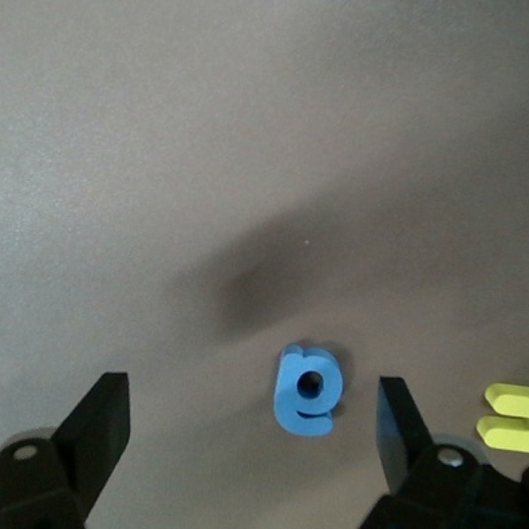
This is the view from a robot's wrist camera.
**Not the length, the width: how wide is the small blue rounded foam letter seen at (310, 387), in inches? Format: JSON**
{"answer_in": 0.9}

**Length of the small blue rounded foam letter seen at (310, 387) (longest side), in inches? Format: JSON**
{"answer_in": 1.3}

